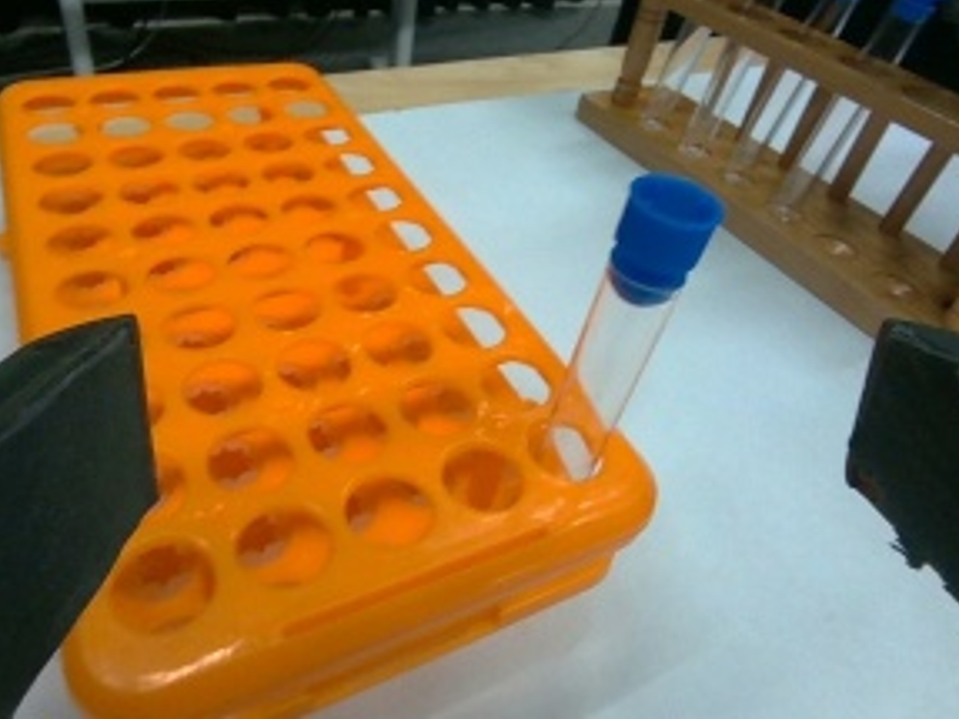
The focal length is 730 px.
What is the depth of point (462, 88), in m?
0.48
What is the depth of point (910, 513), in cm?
8.0
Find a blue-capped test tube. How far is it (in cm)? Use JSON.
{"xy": [673, 212], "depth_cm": 12.2}
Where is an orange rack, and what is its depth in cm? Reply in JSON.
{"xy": [365, 526], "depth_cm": 15.1}
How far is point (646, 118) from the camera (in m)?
0.39
